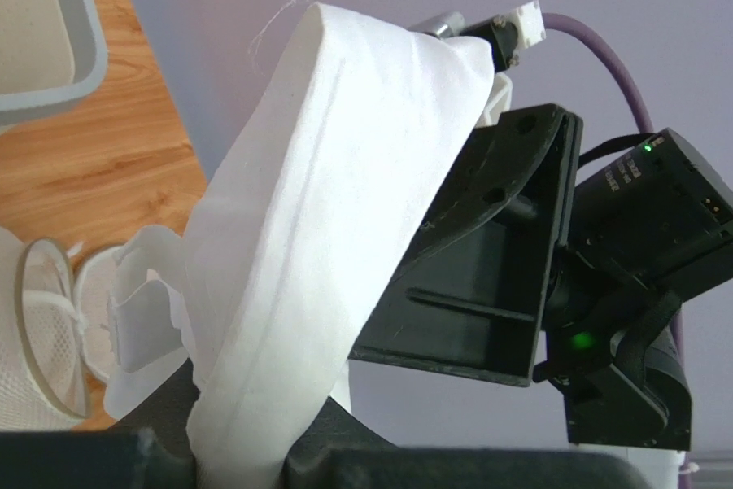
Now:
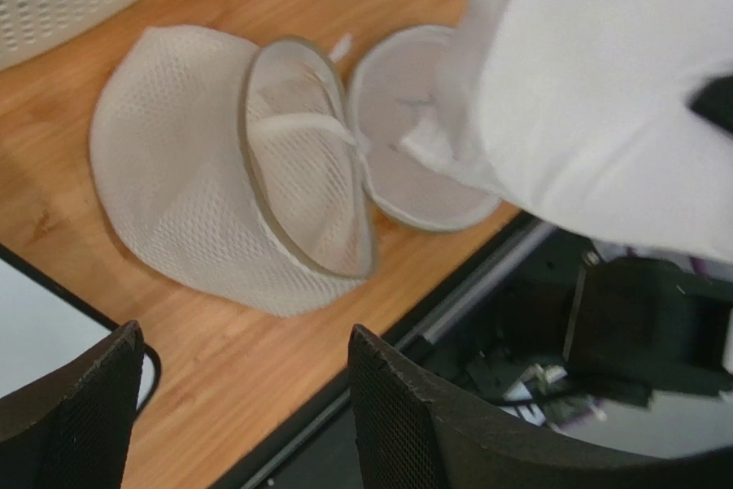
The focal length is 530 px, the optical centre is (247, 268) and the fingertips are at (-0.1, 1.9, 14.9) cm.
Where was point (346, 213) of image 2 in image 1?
[69, 371]
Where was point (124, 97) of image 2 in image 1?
out of view
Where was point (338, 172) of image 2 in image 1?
[64, 339]
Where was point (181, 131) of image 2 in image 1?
out of view
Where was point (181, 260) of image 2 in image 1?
out of view
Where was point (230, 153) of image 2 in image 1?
[5, 313]
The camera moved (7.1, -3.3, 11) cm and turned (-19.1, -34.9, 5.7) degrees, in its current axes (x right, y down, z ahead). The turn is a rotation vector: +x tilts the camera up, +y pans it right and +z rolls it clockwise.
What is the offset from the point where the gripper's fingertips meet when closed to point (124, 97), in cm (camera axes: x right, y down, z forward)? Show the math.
Match in image 1: out of view, so can't triangulate
Estimated depth ≈ 32.6 cm
Right of the camera = (x - centre x) × depth / focal length = (124 - 247) × 32.6 / 530 = -7.6 cm
Down from the camera = (y - centre y) × depth / focal length = (97 - 268) × 32.6 / 530 = -10.5 cm
Offset = (right, down, depth) - fingertips = (-7.6, -10.5, 32.6) - (-0.1, 1.9, 14.9) = (-7.5, -12.4, 17.7) cm
Between the fingers? no
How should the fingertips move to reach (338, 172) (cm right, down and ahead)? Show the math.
Match in image 1: (64, 339)
Lens distortion: small
With the camera's turn undone = (64, 339) rotated by (19.1, 34.9, -5.7) degrees = (399, 156)
Disparity in x = 399 - 338 = 61 px
Pixels from centre = 399 - 247 = 152 px
Depth = (focal length × move right - pixels from centre × move ahead) / disparity = (530 × 7.1 - 152 × 11) / 61 = (3763 - 1672) / 61 = 2091 / 61 = 34.3 cm
Right of the camera = (x - centre x) × depth / focal length = (338 - 247) × 34.3 / 530 = 5.9 cm
Down from the camera = (y - centre y) × depth / focal length = (172 - 268) × 34.3 / 530 = -6.2 cm
Offset = (right, down, depth) - fingertips = (5.9, -6.2, 34.3) - (-0.1, 1.9, 14.9) = (6.0, -8.1, 19.4) cm
Between the fingers? no
